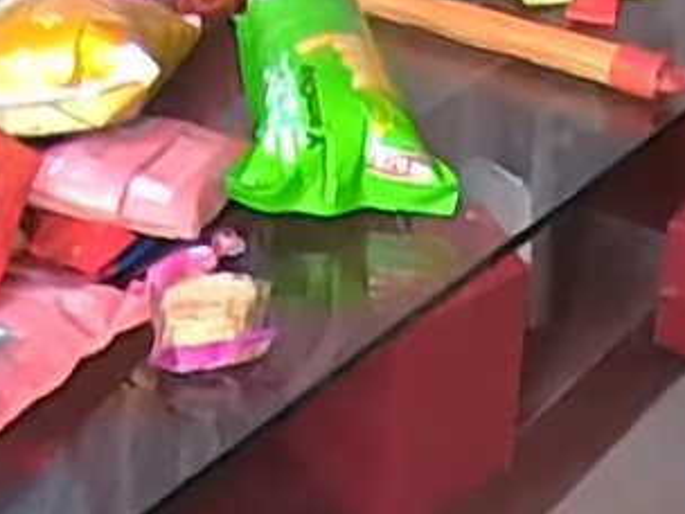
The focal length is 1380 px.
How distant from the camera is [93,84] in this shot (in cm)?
63.6

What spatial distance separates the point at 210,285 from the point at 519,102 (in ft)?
1.08

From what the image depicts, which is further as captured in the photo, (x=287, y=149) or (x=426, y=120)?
(x=426, y=120)

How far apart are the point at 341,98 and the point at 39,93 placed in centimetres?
14.6

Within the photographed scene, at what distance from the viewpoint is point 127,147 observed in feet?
2.24

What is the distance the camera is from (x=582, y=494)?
1277 mm

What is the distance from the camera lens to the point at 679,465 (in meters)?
1.29

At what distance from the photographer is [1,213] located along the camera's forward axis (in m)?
0.62

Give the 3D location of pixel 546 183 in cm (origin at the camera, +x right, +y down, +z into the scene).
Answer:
(13.5, -4.9, 91.8)

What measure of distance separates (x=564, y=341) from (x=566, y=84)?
43.5 centimetres

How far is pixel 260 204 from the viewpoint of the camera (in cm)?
67.7

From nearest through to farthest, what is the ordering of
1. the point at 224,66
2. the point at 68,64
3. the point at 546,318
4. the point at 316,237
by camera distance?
1. the point at 68,64
2. the point at 316,237
3. the point at 224,66
4. the point at 546,318

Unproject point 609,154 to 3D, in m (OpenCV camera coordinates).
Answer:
(0.167, -0.064, 0.866)

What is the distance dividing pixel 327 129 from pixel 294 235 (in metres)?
0.08

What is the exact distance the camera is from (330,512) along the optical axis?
1.01 meters

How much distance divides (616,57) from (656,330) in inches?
14.82

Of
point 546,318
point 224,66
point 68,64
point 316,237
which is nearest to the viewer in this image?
point 68,64

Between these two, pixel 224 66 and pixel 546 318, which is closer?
pixel 224 66

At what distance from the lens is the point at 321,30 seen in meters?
0.74

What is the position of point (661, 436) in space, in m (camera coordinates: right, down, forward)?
(0.291, 0.162, 1.287)

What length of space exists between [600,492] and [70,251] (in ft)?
2.43

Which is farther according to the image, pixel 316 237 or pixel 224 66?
pixel 224 66

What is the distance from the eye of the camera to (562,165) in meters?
0.90
